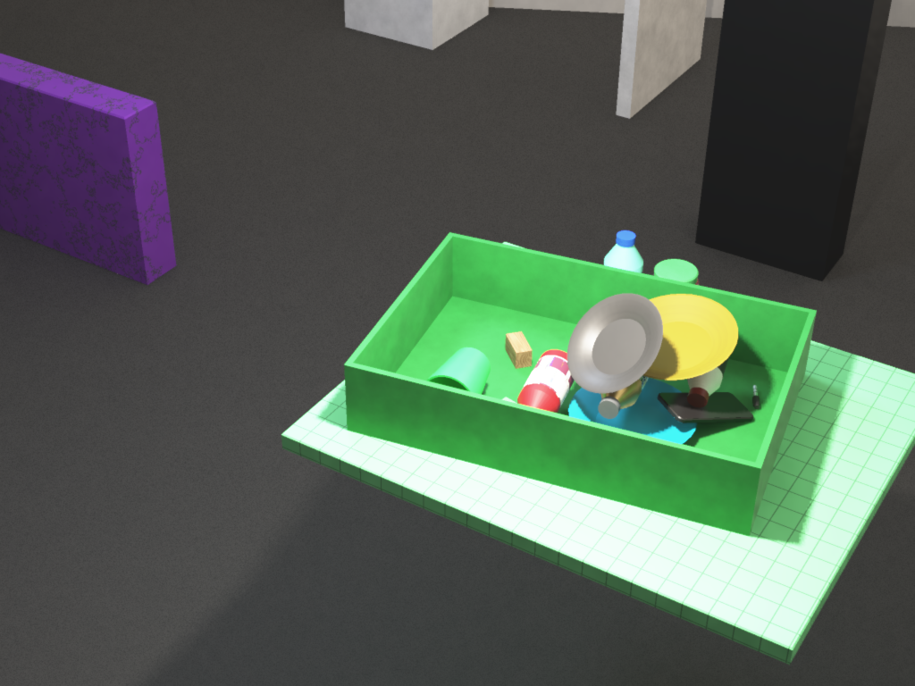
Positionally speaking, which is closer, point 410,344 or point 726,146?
point 410,344

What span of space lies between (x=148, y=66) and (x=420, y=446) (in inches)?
126.51

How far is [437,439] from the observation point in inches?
80.69

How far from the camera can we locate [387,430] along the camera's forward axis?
2.077 m

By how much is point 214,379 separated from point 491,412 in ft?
5.230

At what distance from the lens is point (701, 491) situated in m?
1.917

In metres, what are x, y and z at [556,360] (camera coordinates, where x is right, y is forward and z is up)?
(0.145, 2.096, -0.026)

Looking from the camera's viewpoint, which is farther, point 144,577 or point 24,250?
point 24,250

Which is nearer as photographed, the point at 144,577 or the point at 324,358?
the point at 144,577

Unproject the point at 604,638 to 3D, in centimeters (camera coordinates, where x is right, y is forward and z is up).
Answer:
(28.5, 276.7, -57.2)

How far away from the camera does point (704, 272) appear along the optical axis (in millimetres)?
3855

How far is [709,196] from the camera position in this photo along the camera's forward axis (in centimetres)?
387.7

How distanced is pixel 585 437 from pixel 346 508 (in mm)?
1220

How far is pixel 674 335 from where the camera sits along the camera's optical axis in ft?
7.012

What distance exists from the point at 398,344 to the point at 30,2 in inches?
147.38

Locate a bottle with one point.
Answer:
[548, 382]

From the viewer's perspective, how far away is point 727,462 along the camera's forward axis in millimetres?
1874

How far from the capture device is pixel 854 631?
9.140ft
